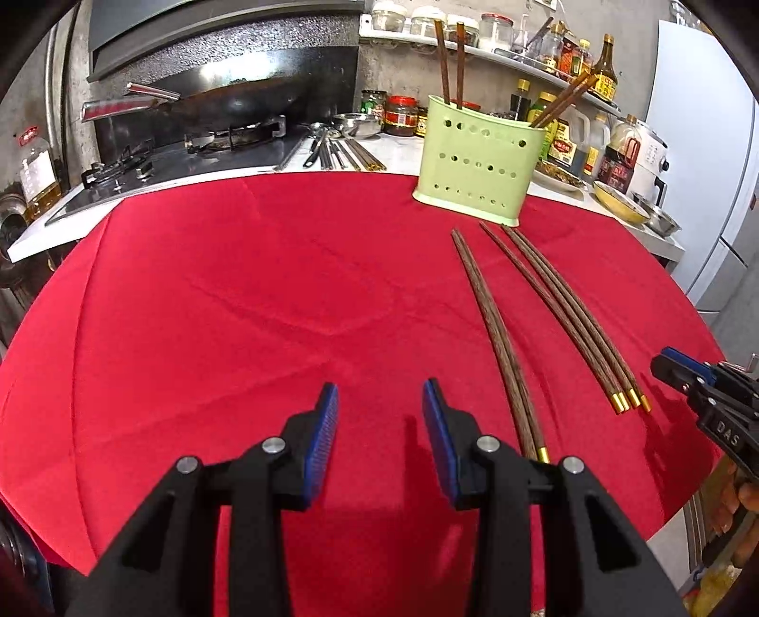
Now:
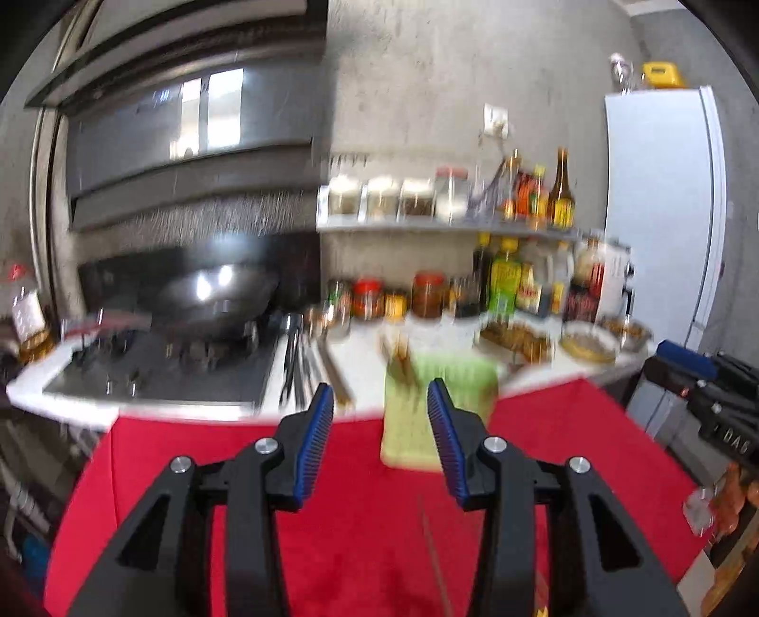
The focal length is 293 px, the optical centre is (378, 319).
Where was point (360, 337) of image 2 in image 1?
[391, 140]
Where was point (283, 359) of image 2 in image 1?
[310, 145]
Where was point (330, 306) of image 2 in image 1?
[362, 113]
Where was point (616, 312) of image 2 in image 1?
[648, 198]
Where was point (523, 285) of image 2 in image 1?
[558, 139]
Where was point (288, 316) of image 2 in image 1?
[317, 123]
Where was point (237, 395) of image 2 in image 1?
[258, 163]
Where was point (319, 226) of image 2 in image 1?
[360, 35]
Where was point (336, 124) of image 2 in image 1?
out of view
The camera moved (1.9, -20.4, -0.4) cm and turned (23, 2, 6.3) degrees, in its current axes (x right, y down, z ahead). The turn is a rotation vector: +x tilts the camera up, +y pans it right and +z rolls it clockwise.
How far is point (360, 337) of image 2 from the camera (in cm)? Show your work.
Same point in image 1: (391, 140)
Lens distortion: too large to triangulate
Depth by eye ≈ 74.7 cm
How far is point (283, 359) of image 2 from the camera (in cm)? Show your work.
Same point in image 1: (310, 145)
Lens distortion: too large to triangulate
Depth by eye ≈ 63.1 cm
